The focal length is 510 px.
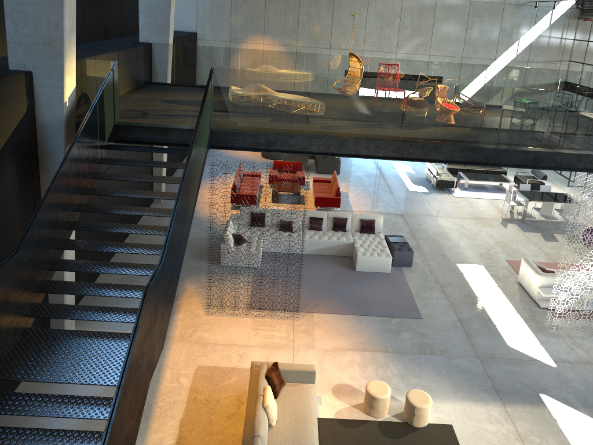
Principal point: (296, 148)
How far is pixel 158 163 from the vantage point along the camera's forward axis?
870 cm

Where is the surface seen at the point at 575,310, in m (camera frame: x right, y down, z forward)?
(5.77, 3.35, 10.49)

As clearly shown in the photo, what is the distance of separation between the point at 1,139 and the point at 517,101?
10.8 metres

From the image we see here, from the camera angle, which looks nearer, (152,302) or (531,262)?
(152,302)

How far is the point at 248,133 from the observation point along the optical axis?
9.32 metres

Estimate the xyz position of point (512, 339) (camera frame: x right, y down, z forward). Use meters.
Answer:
(4.30, 3.81, 10.14)

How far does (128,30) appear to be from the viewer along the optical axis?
1640 centimetres

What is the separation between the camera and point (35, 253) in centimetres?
651

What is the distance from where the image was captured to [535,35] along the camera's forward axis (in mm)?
21250

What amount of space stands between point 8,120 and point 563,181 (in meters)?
20.4

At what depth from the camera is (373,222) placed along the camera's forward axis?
1354 cm

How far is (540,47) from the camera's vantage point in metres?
21.4

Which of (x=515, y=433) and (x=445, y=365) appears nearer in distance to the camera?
(x=515, y=433)

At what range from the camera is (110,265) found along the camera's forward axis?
716 centimetres

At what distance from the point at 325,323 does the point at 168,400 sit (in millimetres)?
3474

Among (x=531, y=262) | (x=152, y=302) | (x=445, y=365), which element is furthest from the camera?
(x=531, y=262)

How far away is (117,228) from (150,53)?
22206 millimetres

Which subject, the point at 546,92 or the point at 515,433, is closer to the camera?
the point at 515,433

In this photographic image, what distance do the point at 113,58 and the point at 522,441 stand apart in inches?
417

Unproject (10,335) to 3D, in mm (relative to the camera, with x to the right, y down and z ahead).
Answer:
(-3386, 2214, 6021)

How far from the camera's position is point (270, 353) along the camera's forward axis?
9.22 meters

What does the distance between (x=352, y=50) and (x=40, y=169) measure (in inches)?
603

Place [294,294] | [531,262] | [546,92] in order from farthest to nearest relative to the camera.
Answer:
[546,92]
[531,262]
[294,294]
